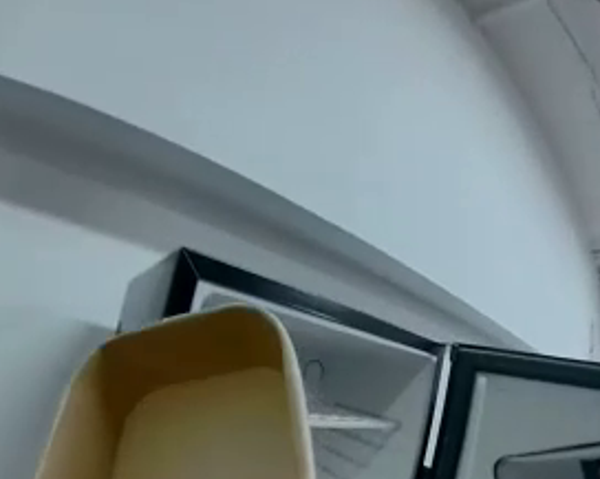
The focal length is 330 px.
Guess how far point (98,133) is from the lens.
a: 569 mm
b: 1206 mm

a: 569 mm

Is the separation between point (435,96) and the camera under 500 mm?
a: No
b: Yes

a: No

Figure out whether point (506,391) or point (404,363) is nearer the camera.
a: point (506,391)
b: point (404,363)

a: point (506,391)

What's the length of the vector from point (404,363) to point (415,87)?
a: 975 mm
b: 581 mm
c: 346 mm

a: 975 mm

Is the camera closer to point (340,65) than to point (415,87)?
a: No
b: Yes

b: Yes

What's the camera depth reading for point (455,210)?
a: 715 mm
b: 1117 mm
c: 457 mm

b: 1117 mm

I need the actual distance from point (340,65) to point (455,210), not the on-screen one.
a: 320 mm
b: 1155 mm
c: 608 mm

c: 608 mm

